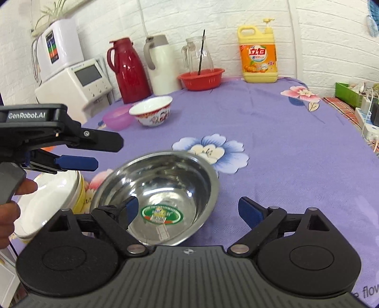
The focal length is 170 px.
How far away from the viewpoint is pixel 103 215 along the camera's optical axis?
7.6cm

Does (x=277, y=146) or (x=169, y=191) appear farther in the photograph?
(x=277, y=146)

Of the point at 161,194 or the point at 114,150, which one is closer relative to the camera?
the point at 114,150

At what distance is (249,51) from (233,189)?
57.8cm

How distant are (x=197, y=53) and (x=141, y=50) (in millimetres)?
332

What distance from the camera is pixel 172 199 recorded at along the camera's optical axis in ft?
0.698

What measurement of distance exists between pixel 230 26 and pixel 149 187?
734 millimetres

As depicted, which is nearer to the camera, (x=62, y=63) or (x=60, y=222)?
(x=60, y=222)

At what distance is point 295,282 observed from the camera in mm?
34

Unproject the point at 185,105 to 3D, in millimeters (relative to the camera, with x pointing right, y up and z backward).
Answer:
(-13, 144, -512)

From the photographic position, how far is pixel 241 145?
0.946ft

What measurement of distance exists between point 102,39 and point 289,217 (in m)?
1.055

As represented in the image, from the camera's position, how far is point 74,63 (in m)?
0.667

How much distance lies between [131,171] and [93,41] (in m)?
0.950

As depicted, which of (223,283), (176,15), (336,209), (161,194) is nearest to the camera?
(223,283)

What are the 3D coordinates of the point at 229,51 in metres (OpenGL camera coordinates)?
(0.177, 0.450, -0.666)

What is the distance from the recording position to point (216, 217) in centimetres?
18.5

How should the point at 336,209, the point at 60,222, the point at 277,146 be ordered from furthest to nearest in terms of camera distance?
the point at 277,146 → the point at 336,209 → the point at 60,222

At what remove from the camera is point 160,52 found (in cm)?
60.3

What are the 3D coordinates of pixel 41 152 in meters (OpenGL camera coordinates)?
(-0.178, 0.002, -0.157)

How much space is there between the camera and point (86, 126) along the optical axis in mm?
592

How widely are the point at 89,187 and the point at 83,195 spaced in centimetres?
4.8

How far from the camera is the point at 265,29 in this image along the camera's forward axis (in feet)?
1.653
